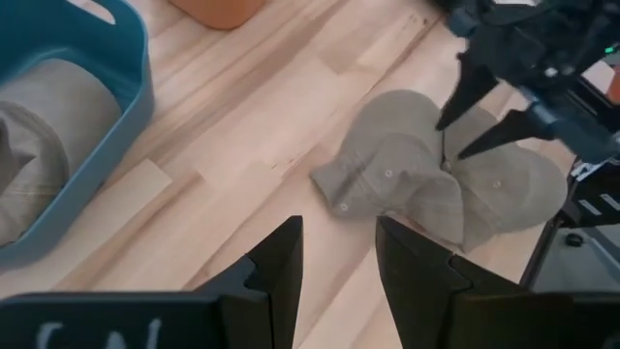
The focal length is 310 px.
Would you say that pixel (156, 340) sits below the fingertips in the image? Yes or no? yes
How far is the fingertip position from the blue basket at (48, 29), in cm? 42.3 centimeters
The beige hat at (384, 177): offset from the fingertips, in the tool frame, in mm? right: 69 millimeters, then down: 64 millimeters, then forward: 233 millimeters
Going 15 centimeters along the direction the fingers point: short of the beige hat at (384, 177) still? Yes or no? yes
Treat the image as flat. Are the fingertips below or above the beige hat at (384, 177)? below
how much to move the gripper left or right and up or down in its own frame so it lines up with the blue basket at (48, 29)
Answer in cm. left: 30.3 centimeters, then up: 9.2 centimeters
